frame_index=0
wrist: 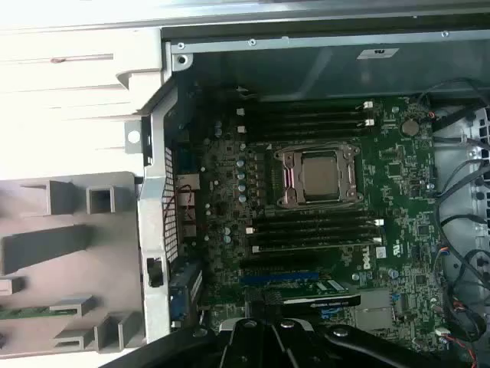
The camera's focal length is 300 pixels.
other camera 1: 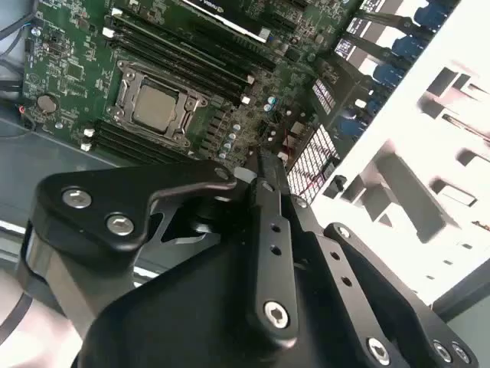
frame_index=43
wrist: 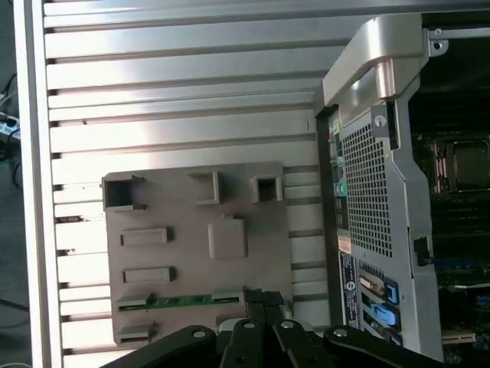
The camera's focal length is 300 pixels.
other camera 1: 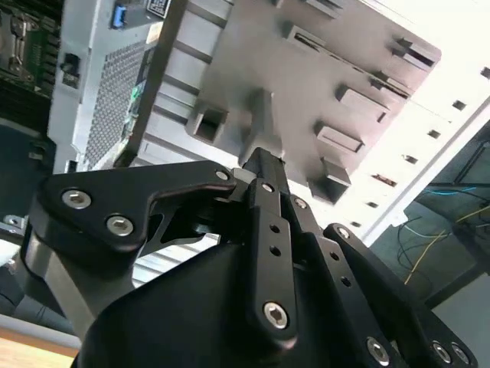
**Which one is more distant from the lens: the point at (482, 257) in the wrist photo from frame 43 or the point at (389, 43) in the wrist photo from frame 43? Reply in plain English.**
Between the point at (389, 43) in the wrist photo from frame 43 and the point at (482, 257) in the wrist photo from frame 43, the one that lies farther from the camera is the point at (482, 257) in the wrist photo from frame 43.

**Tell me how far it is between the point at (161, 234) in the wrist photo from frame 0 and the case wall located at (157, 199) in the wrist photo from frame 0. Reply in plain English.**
A string stretched from the point at (161, 234) in the wrist photo from frame 0 to the case wall located at (157, 199) in the wrist photo from frame 0 would measure 24 mm.

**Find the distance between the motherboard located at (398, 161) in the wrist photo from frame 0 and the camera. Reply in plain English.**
Looking through the camera, the motherboard located at (398, 161) in the wrist photo from frame 0 is about 362 mm away.

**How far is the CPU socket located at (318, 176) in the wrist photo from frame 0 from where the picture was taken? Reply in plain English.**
From where the picture was taken, the CPU socket located at (318, 176) in the wrist photo from frame 0 is about 353 mm away.

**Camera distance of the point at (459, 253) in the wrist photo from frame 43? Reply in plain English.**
From the lens, the point at (459, 253) in the wrist photo from frame 43 is about 359 mm away.

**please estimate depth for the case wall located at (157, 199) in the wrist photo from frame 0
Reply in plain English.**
Seen from the camera, the case wall located at (157, 199) in the wrist photo from frame 0 lies at a depth of 204 mm.

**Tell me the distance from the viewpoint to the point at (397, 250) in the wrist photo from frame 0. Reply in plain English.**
The point at (397, 250) in the wrist photo from frame 0 lies at roughly 359 mm from the camera.

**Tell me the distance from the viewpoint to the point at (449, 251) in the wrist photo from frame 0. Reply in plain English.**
Along the camera's viewing axis, the point at (449, 251) in the wrist photo from frame 0 is 348 mm out.

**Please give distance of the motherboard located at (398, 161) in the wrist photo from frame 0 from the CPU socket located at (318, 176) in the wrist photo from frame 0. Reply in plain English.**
The distance of the motherboard located at (398, 161) in the wrist photo from frame 0 from the CPU socket located at (318, 176) in the wrist photo from frame 0 is about 101 mm.

